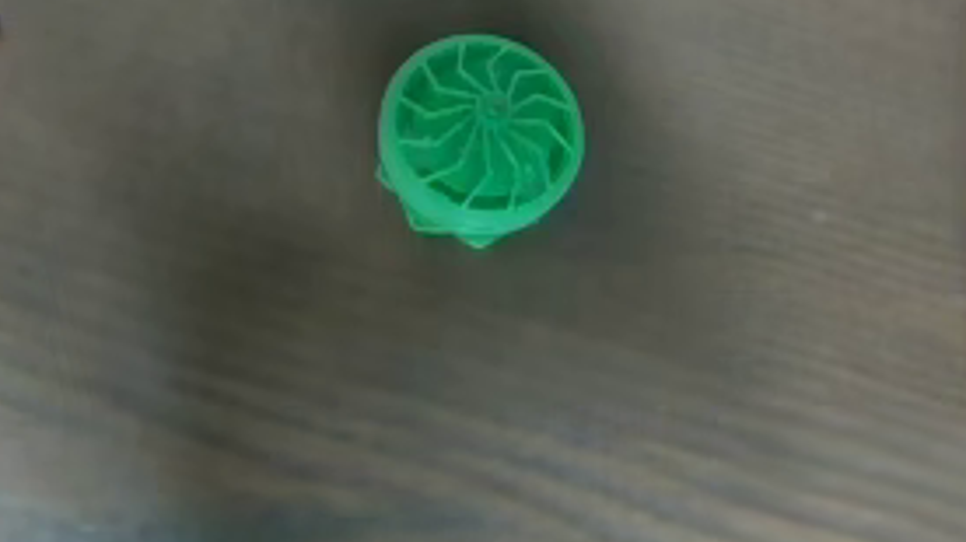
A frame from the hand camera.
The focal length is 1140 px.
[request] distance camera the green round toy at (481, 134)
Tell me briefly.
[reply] About 11.1 inches.
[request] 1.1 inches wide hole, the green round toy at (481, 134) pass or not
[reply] no
